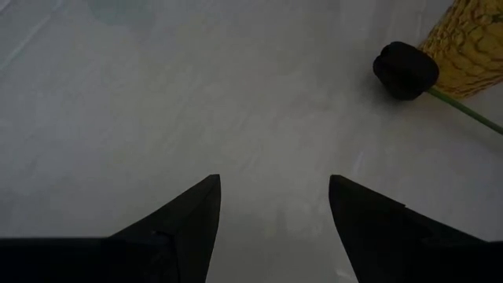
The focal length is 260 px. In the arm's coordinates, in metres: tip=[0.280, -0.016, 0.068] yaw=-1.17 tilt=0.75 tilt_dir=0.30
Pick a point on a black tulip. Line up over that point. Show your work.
Black tulip: pixel (406, 70)
Spot straight below the gripper: (258, 211)
Gap right in the picture ≈ 0.102 m
Gap up in the picture ≈ 0.092 m
Picture right, in the arm's axes = (cos(yaw), sin(yaw)) = (cos(-1.17), sin(-1.17)) = (0.390, -0.921)
Picture up, in the arm's axes = (-sin(yaw), cos(yaw)) = (0.921, 0.390)
Move = gap right × picture right + gap up × picture up = 0.102 × (0.390, -0.921) + 0.092 × (0.921, 0.390) = (0.125, -0.058) m
Goal = tip + move = (0.280, -0.016) + (0.125, -0.058) = (0.405, -0.074) m
Length of the move = √(0.125² + (-0.058)²) = 0.138 m
Already lined up (within 0.02 m)? 0.138 ≥ 0.02, so no
